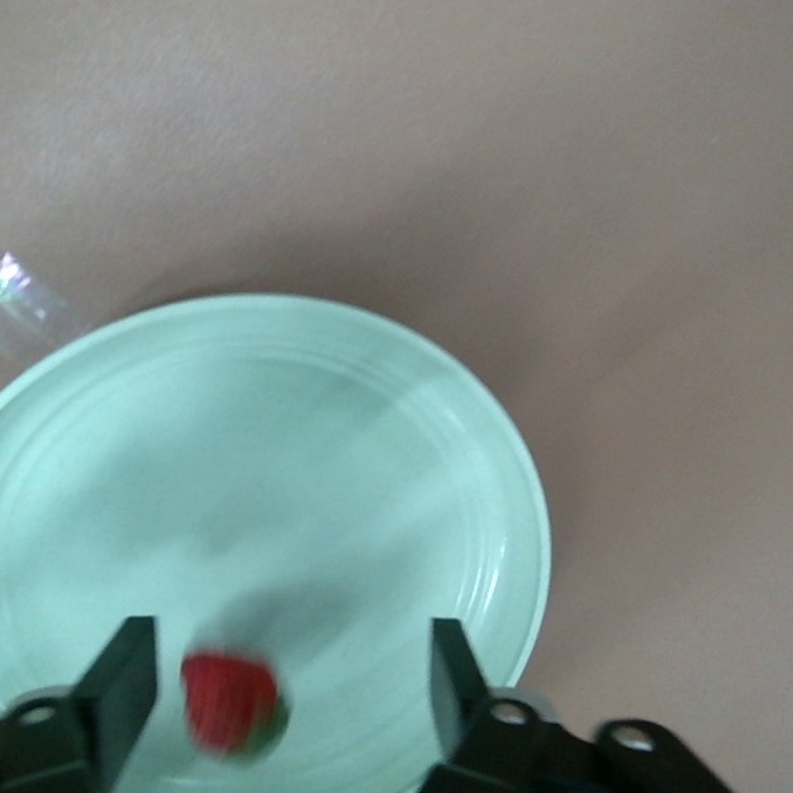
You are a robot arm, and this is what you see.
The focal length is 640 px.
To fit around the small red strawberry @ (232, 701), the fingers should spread 1.1 in.
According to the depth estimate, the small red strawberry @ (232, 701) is 7.4 in from the camera.
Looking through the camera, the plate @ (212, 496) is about 8.1 in away.
